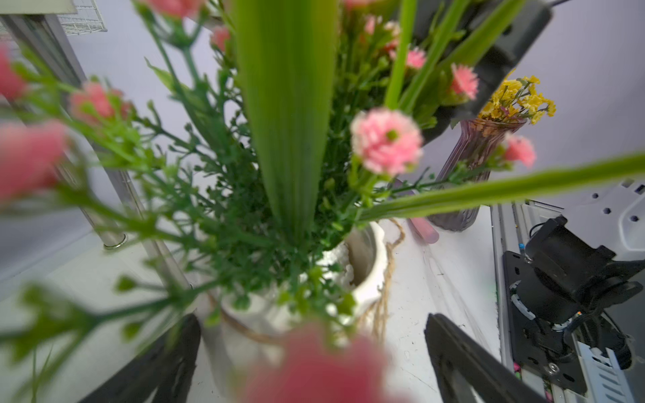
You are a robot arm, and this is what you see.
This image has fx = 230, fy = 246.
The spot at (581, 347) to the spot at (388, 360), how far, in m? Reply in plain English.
The spot at (581, 347) and the spot at (388, 360) are 0.269 m apart.

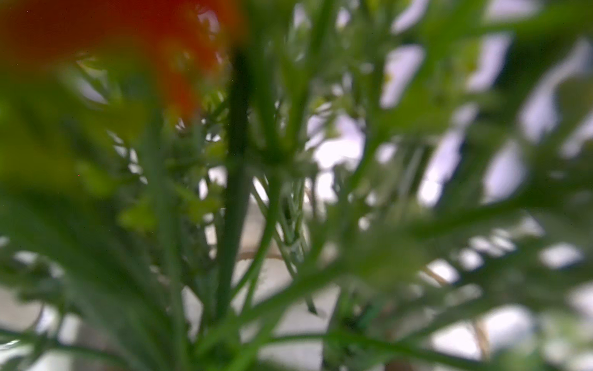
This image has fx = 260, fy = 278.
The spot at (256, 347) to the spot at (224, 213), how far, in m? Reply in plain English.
The spot at (256, 347) and the spot at (224, 213) are 0.037 m apart.

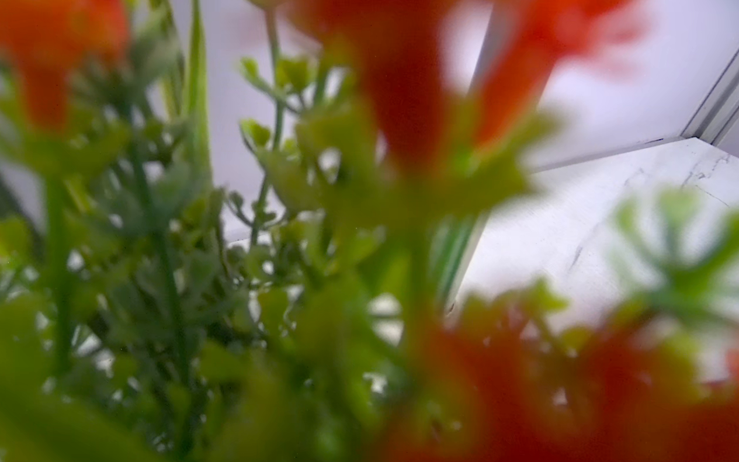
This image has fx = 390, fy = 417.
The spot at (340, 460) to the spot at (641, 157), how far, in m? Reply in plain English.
The spot at (340, 460) and the spot at (641, 157) are 0.588 m apart.

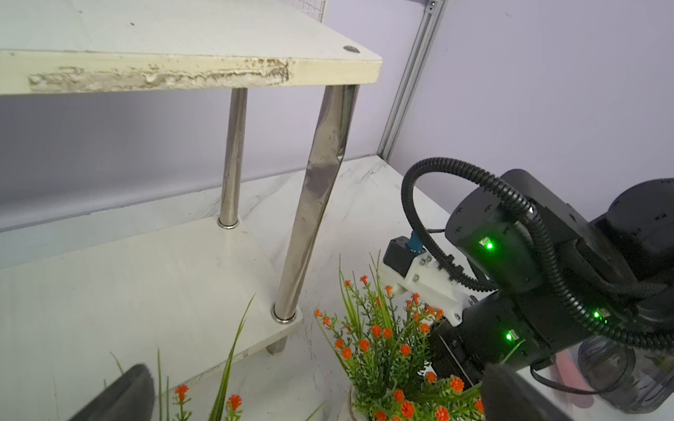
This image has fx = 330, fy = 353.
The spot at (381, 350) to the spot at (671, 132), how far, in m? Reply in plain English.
The spot at (381, 350) and the spot at (671, 132) are 0.599 m apart.

